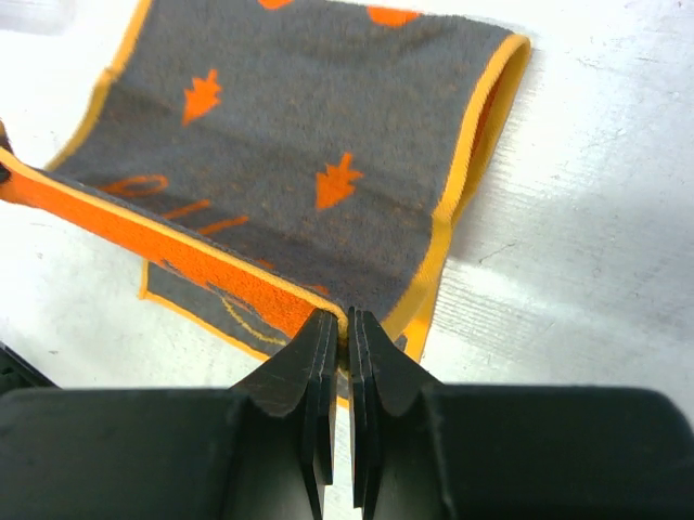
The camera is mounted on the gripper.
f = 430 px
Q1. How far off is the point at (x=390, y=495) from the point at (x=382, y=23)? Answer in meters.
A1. 0.250 m

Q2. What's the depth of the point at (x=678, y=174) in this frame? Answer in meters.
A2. 0.195 m

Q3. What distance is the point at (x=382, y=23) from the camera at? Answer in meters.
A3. 0.241 m

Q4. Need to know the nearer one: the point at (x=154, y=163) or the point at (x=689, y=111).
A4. the point at (x=689, y=111)

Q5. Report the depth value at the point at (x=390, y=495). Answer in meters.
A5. 0.055 m

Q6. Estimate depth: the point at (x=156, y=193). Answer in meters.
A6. 0.271 m

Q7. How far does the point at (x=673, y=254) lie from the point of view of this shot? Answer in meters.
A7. 0.199 m

